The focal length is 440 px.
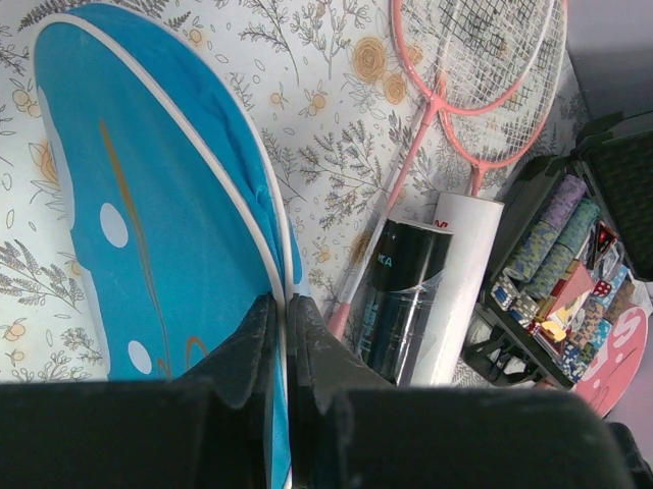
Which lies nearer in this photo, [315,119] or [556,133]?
[315,119]

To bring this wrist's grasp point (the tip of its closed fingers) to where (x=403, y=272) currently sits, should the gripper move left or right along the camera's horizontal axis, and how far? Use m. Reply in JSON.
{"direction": "right", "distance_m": 0.086}

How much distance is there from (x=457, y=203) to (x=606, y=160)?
0.724 feet

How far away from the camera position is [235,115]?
13.2 centimetres

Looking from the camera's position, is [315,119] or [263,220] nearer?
[263,220]

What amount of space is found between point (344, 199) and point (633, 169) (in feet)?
1.211

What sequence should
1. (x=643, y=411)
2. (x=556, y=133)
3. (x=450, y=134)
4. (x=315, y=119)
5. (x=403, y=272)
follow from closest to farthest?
(x=315, y=119)
(x=403, y=272)
(x=450, y=134)
(x=556, y=133)
(x=643, y=411)

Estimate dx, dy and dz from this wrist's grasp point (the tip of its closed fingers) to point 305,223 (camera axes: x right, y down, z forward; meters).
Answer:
(-0.007, -0.040, 0.261)

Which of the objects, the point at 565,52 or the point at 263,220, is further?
the point at 565,52

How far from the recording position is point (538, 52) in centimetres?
52.3

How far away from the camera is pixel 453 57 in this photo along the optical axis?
0.456 meters

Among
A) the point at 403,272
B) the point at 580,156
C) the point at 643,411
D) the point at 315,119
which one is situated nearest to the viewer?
the point at 315,119

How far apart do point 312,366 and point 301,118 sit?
0.325 meters

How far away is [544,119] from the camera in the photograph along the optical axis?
0.569 m

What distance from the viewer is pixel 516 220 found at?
531mm

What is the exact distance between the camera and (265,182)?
5.06 inches

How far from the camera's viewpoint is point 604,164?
0.550 metres

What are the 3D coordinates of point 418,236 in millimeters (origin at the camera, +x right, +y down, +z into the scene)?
(86, -7, 420)

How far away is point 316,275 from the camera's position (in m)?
0.432

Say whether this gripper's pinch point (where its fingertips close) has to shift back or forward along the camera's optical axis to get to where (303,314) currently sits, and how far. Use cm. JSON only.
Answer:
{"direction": "back", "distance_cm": 3.1}

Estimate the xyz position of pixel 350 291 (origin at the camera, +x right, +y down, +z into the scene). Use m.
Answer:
(0.024, 0.049, 0.453)

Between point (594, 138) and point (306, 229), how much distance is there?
1.187ft

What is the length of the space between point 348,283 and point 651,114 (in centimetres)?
37.5

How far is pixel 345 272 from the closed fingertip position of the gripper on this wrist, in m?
0.305

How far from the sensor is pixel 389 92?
426 mm

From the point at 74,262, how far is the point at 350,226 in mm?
248

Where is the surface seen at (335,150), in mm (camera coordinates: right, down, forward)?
(7, -87, 408)
